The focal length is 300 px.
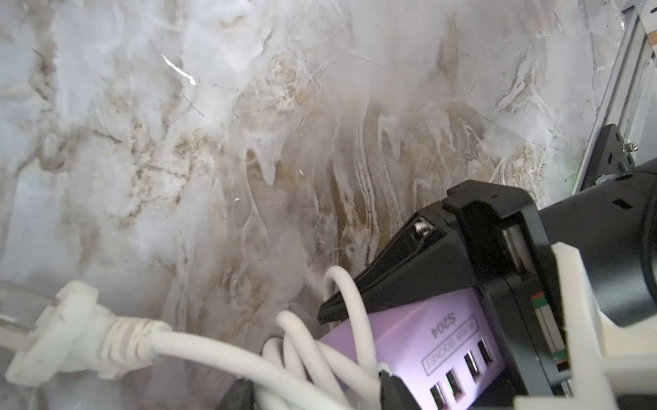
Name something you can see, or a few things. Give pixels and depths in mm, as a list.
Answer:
- white plug (65, 338): 96 mm

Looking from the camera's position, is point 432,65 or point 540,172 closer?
point 432,65

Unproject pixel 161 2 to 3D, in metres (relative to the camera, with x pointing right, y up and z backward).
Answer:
(-0.081, 0.092, -0.150)

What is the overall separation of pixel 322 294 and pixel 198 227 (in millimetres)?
76

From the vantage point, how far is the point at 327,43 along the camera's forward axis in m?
0.195

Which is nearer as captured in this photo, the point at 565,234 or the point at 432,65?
the point at 565,234

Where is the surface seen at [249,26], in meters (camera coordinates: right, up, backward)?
(-0.044, 0.091, -0.171)

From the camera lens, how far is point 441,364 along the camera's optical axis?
12.3cm

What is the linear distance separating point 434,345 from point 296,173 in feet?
0.351

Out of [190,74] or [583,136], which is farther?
[583,136]

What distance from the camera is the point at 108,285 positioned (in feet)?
0.412

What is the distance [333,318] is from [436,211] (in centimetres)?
7.5

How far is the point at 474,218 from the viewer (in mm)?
134

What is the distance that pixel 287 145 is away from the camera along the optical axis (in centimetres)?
17.4

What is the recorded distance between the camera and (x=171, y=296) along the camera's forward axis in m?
0.136

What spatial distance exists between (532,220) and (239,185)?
0.429 ft

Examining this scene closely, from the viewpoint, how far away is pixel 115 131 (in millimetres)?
134

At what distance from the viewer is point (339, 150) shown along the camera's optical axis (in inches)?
7.50
